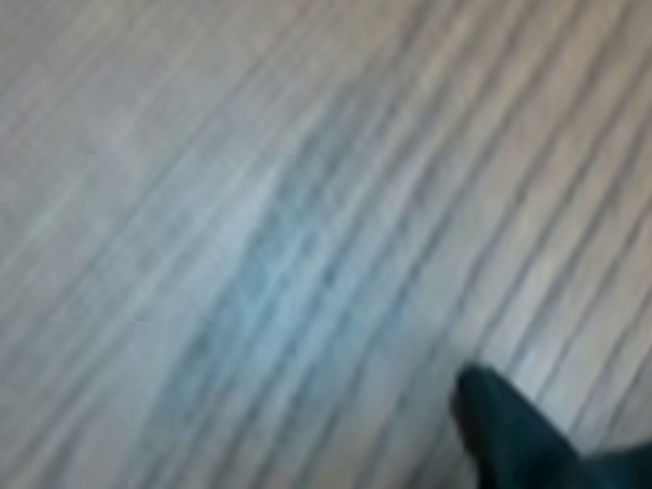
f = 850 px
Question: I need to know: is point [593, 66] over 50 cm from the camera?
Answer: no

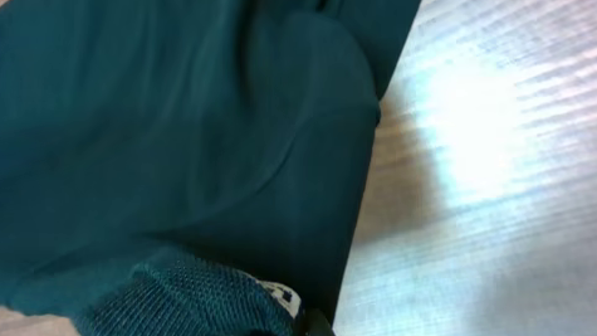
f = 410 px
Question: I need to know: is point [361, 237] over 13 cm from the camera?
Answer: yes

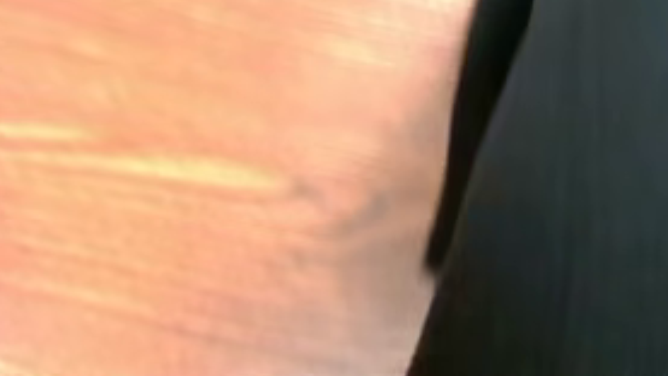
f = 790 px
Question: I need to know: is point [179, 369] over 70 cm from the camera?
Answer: no

